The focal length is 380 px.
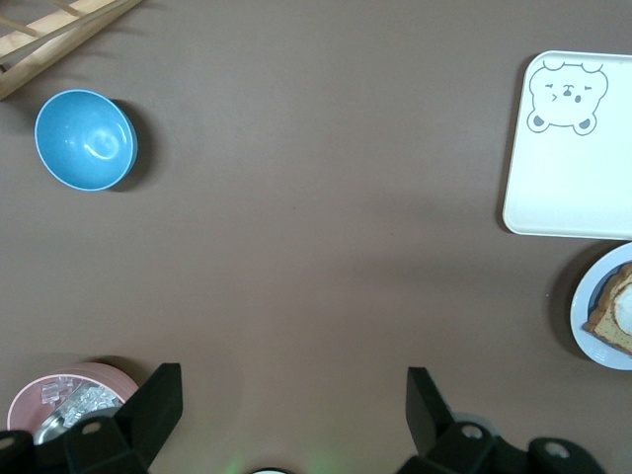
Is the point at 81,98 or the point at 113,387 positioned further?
the point at 113,387

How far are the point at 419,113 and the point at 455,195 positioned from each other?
13.6 cm

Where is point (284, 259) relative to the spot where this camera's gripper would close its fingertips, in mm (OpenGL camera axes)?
(-44, 34, -445)

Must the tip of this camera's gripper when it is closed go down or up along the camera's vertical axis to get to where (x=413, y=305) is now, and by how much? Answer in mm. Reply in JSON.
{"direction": "down", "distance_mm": 43}

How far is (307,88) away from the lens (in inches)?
21.86

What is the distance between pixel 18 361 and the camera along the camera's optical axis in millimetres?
643

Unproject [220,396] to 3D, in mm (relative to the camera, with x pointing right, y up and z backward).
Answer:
(-170, -268, -659)

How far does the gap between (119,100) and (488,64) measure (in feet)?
1.77

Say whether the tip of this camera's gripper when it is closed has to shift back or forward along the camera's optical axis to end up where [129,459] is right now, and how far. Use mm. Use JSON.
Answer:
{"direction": "back", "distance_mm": 78}

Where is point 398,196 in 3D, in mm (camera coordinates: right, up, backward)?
(122, 70, -589)

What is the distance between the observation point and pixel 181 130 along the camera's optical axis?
0.57m

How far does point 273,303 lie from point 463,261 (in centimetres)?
31.5

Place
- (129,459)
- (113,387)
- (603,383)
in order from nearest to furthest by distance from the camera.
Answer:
1. (129,459)
2. (113,387)
3. (603,383)

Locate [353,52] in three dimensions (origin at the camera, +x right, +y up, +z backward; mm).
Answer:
(49, 270, -546)

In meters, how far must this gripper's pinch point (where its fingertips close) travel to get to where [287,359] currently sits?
0.50

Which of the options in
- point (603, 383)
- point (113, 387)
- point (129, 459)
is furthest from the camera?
point (603, 383)

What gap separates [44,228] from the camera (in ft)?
1.95

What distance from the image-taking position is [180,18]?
534mm

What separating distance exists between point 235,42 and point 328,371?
533mm

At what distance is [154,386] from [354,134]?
499 mm

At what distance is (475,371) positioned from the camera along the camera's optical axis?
0.65 meters

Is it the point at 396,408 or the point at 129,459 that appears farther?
the point at 396,408

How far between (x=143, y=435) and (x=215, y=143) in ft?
1.66

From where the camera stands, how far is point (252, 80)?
55.2 centimetres

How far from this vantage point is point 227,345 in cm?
63.9

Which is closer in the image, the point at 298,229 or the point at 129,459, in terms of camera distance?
the point at 129,459

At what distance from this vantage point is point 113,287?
0.62 m
